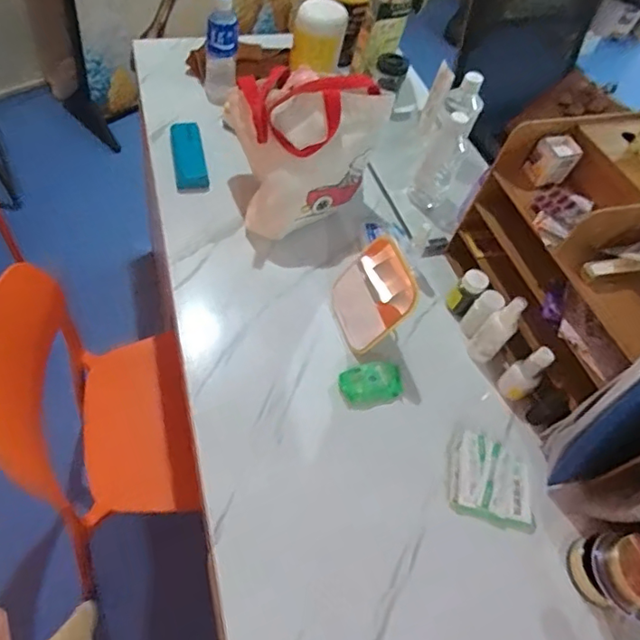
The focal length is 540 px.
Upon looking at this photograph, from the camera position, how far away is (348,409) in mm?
768

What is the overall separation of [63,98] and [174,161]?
145.0 cm

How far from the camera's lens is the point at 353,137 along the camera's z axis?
0.809 meters

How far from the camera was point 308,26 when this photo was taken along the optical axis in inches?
41.84

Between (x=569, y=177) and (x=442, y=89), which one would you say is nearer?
(x=569, y=177)

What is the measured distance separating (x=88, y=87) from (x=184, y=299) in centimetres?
149.8

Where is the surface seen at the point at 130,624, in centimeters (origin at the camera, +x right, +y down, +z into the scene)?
(-43.6, 68.4, 127.7)

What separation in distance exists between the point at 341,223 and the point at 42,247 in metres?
1.394

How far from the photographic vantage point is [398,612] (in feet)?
2.140

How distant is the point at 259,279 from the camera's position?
2.841 feet

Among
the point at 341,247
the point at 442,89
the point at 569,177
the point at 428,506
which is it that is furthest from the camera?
the point at 442,89

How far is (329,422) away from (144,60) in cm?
91.1

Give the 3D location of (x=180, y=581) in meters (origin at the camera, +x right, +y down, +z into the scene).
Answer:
(-0.334, 0.607, 1.322)

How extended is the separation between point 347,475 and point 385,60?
2.628 feet

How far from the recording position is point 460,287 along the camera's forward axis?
2.867ft

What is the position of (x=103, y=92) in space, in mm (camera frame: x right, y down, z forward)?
(-855, -900, 1963)

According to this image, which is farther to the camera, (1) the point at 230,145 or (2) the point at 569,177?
(1) the point at 230,145

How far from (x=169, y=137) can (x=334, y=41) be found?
415 millimetres

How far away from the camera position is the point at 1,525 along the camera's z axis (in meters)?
1.402

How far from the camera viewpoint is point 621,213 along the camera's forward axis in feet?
2.269

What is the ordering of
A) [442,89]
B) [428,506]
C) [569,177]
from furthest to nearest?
[442,89] → [569,177] → [428,506]

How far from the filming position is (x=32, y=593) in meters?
1.167
